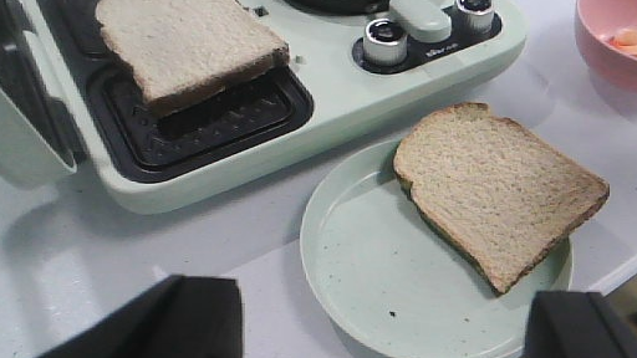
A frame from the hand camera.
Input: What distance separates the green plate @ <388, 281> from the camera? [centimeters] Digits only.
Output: 41.4
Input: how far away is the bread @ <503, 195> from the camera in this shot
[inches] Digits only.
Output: 17.3
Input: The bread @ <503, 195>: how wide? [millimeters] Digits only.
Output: 136
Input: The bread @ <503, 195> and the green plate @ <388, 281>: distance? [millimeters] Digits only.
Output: 104
